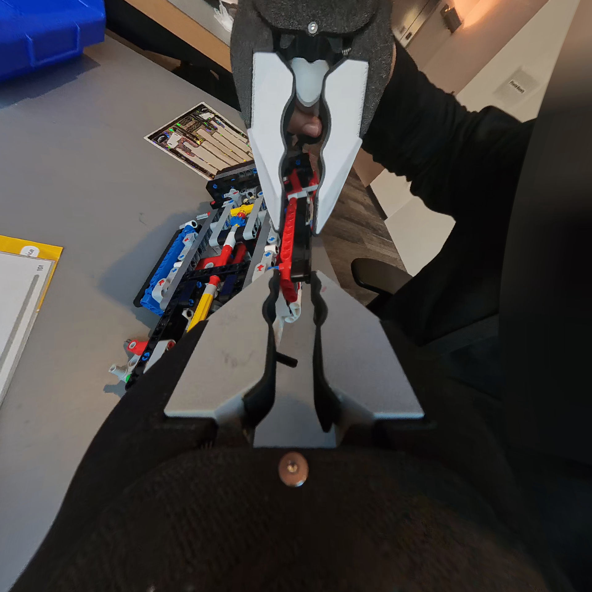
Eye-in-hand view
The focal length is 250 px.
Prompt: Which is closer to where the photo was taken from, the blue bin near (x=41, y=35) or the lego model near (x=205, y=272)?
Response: The lego model.

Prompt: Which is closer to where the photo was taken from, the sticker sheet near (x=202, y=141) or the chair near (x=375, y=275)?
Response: The sticker sheet.

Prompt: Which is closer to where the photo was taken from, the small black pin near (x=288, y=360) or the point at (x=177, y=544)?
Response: The point at (x=177, y=544).

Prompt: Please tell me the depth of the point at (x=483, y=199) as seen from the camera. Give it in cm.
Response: About 31.3cm.

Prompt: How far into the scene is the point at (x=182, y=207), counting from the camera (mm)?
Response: About 281mm.

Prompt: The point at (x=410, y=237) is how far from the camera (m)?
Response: About 2.576m.

